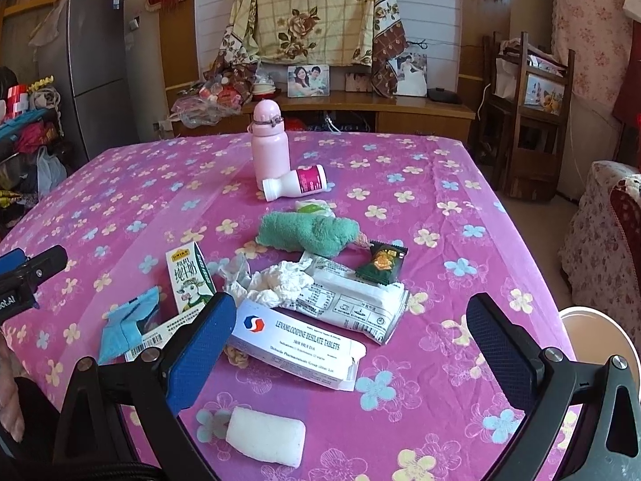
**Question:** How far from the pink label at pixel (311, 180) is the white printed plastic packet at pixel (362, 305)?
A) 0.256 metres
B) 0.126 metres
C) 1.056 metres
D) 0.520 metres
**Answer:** A

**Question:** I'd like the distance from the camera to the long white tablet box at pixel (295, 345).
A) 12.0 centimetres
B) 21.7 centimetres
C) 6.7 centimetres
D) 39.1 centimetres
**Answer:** B

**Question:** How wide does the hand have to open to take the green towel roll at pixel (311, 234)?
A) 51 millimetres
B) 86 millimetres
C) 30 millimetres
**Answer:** A

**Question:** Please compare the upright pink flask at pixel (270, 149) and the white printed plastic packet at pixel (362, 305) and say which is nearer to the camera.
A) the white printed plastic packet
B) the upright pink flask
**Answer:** A

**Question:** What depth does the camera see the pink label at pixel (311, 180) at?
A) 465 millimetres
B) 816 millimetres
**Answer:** A

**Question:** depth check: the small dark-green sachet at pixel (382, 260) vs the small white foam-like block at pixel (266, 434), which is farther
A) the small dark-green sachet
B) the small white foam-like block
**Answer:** A

